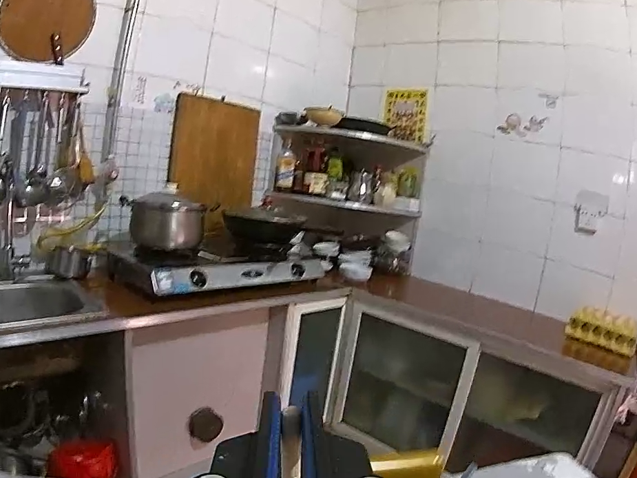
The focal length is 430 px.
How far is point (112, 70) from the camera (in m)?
1.29
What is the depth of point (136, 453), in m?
1.14
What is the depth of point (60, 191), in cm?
123.0
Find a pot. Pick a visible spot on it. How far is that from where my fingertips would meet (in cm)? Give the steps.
Where the fingertips would meet: at (288, 411), depth: about 13.1 cm
Pot: at (165, 220), depth: about 123.1 cm
Forward = object depth - fingertip depth = 123.1 - 13.1 = 110.0 cm
Right of the fingertips: about -37.3 cm
Down from the fingertips: about -27.4 cm
Straight-line distance = sqrt(forward^2 + right^2 + down^2) = sqrt(110.0^2 + (-37.3)^2 + (-27.4)^2) = 119.3 cm
